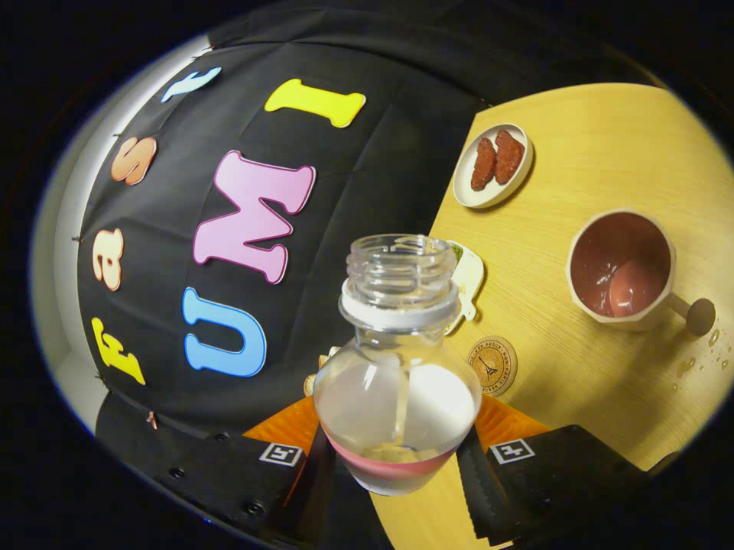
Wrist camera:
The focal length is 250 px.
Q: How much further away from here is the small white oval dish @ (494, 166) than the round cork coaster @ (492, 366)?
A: 10.7 cm
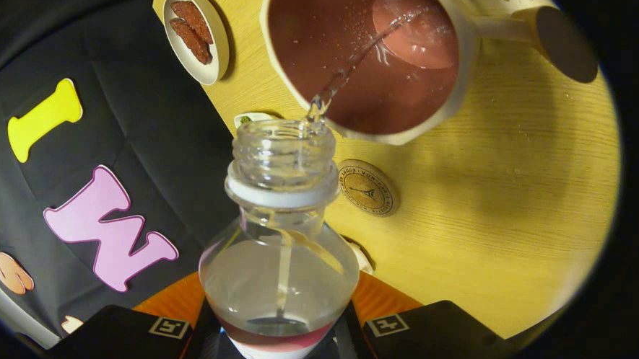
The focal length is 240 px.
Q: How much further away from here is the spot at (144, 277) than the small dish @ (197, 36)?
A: 22.6 cm
